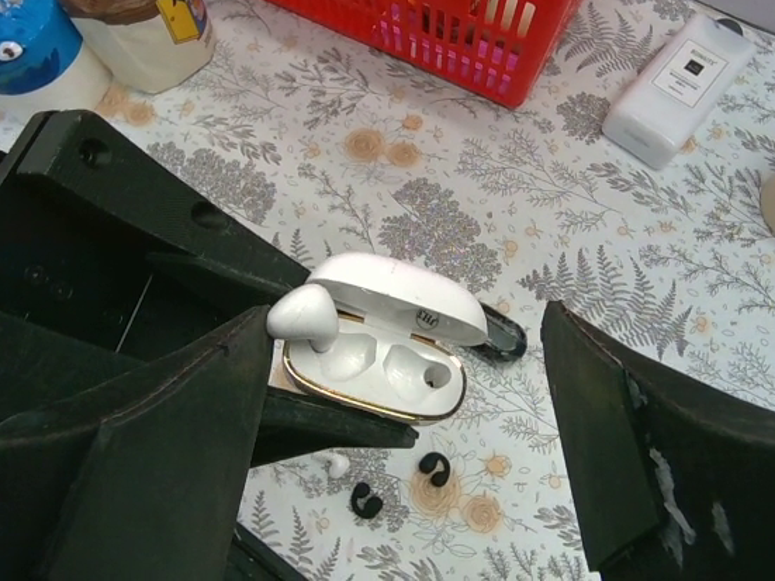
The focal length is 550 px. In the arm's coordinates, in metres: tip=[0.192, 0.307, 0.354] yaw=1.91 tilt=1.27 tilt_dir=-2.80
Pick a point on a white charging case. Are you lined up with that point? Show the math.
White charging case: at (387, 369)
Going straight down, the gripper lands at: (409, 322)
Offset right in the image ≈ -0.007 m
Offset up in the image ≈ -0.011 m
Image right, in the arm's axes = (cos(yaw), sin(yaw)) = (cos(1.91), sin(1.91)) = (-0.333, 0.943)
Image up, in the arm's axes = (-sin(yaw), cos(yaw)) = (-0.943, -0.333)
Move = offset right × image right + offset up × image up = -0.007 × (-0.333, 0.943) + (-0.011) × (-0.943, -0.333) = (0.013, -0.003) m
Target = tip + move = (0.192, 0.307) + (0.013, -0.003) = (0.205, 0.304) m
Length of the move = √(0.013² + (-0.003)²) = 0.013 m
Lined up (within 0.02 m)? 0.013 < 0.02, so yes
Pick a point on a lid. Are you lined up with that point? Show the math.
Lid: at (395, 296)
Going straight down, the gripper lands at: (409, 322)
Offset right in the image ≈ -0.004 m
Offset up in the image ≈ 0.004 m
Image right, in the arm's axes = (cos(yaw), sin(yaw)) = (cos(1.91), sin(1.91)) = (-0.333, 0.943)
Image up, in the arm's axes = (-sin(yaw), cos(yaw)) = (-0.943, -0.333)
Move = offset right × image right + offset up × image up = -0.004 × (-0.333, 0.943) + 0.004 × (-0.943, -0.333) = (-0.002, -0.005) m
Target = tip + move = (0.192, 0.307) + (-0.002, -0.005) = (0.190, 0.302) m
Length of the move = √((-0.002)² + (-0.005)²) = 0.005 m
Lined up (within 0.02 m)? 0.005 < 0.02, so yes
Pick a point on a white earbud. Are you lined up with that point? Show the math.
White earbud: at (305, 314)
Going straight down, the gripper lands at: (409, 322)
Offset right in the image ≈ -0.027 m
Offset up in the image ≈ 0.000 m
Image right, in the arm's axes = (cos(yaw), sin(yaw)) = (cos(1.91), sin(1.91)) = (-0.333, 0.943)
Image up, in the arm's axes = (-sin(yaw), cos(yaw)) = (-0.943, -0.333)
Move = offset right × image right + offset up × image up = -0.027 × (-0.333, 0.943) + 0.000 × (-0.943, -0.333) = (0.009, -0.025) m
Target = tip + move = (0.192, 0.307) + (0.009, -0.025) = (0.201, 0.282) m
Length of the move = √(0.009² + (-0.025)²) = 0.027 m
Lined up (within 0.02 m)? 0.027 ≥ 0.02, so no
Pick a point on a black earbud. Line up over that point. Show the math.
Black earbud: at (364, 504)
Going straight down, the gripper lands at: (409, 322)
Offset right in the image ≈ -0.046 m
Offset up in the image ≈ -0.057 m
Image right, in the arm's axes = (cos(yaw), sin(yaw)) = (cos(1.91), sin(1.91)) = (-0.333, 0.943)
Image up, in the arm's axes = (-sin(yaw), cos(yaw)) = (-0.943, -0.333)
Move = offset right × image right + offset up × image up = -0.046 × (-0.333, 0.943) + (-0.057) × (-0.943, -0.333) = (0.069, -0.024) m
Target = tip + move = (0.192, 0.307) + (0.069, -0.024) = (0.261, 0.283) m
Length of the move = √(0.069² + (-0.024)²) = 0.073 m
Lined up already (within 0.02 m)? 0.073 ≥ 0.02, so no
